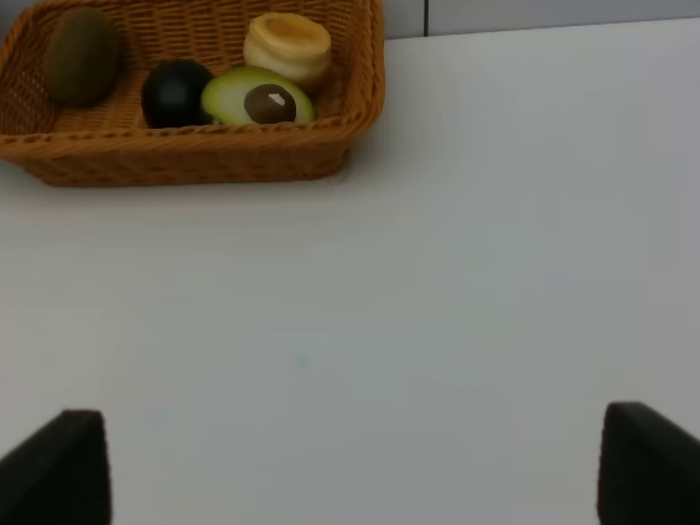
<question>Pixel (165, 357) is how far from the camera, in centimeters?</question>
<answer>45.4</answer>
<question>How far from pixel (405, 203) is pixel (165, 357), in centimeters?</question>
<answer>19.5</answer>
<question>Camera-to-pixel (174, 481) range, in centimeters?</question>
<answer>40.3</answer>
<question>Which sits in front relative to the camera, pixel (340, 301) or pixel (548, 65)?</question>
<answer>pixel (340, 301)</answer>
<question>Guess how far pixel (405, 203) is from the lens. In centimeters, please.</question>
<answer>53.0</answer>
